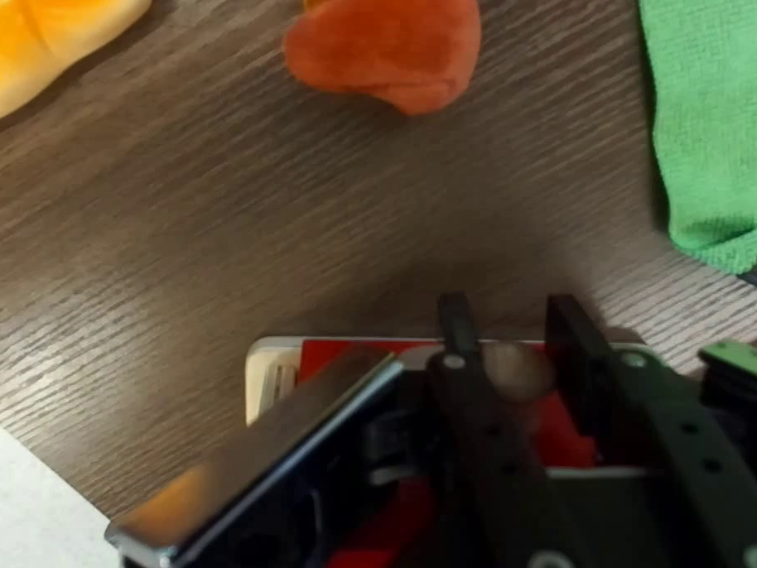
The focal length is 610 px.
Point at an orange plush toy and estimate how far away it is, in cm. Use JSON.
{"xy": [382, 40], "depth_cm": 13.8}
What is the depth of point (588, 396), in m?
0.127
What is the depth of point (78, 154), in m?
0.186
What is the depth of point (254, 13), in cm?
17.4
